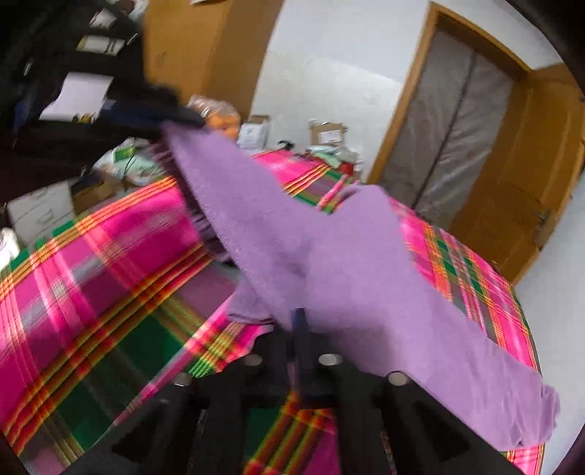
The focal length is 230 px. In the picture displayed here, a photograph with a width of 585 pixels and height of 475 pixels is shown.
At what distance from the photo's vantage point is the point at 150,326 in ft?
0.46

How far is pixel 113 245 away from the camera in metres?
0.19

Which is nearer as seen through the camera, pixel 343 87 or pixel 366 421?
pixel 366 421

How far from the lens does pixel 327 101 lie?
1.18 metres

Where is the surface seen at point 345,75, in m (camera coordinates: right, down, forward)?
(0.347, -1.148, 1.039)

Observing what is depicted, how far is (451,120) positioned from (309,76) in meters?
1.08

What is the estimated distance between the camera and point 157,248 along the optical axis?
7.97 inches

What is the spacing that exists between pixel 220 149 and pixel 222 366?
0.14m

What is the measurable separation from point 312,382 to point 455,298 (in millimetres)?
300

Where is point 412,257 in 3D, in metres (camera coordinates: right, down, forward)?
(0.189, 0.000, 0.312)

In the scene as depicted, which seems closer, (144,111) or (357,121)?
(144,111)

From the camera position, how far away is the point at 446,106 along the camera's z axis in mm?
1063

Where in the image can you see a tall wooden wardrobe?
(205,48)

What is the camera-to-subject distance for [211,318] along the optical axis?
0.532 feet

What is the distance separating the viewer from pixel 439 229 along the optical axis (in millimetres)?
456

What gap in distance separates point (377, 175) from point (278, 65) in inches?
40.87

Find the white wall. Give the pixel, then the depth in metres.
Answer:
(329,76), 1.080 metres

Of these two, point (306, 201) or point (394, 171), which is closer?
point (306, 201)

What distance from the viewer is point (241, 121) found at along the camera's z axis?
52.35 inches
